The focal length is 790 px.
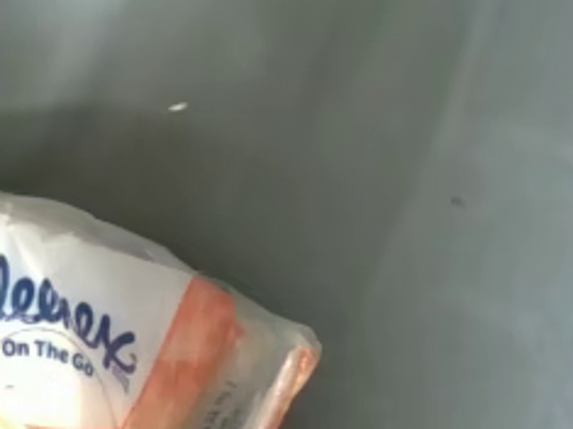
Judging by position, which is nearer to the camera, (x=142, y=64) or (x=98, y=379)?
(x=98, y=379)

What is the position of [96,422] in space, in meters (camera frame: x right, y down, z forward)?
(-0.019, 0.020, 0.075)

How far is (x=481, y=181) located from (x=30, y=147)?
0.062 meters

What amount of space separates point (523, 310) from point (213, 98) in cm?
4.8

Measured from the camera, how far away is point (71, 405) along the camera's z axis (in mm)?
75

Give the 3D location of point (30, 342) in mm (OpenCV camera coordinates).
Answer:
(-26, 13, 76)

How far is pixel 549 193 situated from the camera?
0.336ft

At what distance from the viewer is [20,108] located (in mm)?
114

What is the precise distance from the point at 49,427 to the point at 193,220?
0.043 metres

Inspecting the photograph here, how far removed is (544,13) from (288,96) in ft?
0.103

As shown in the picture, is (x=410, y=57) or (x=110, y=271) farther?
(x=410, y=57)

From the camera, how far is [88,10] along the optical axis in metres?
0.114

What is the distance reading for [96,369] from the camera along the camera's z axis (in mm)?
75

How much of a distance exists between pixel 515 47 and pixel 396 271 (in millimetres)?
30

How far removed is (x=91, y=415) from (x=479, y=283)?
0.171 feet

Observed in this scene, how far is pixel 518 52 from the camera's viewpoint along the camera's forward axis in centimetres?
10.4

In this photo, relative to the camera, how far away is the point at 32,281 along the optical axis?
0.253 feet

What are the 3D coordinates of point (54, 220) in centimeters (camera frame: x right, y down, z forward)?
(-2.5, 0.1, 8.2)

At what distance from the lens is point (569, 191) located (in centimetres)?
10.2

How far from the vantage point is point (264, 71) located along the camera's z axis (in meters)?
0.111

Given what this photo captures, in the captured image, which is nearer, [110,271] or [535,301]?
[110,271]
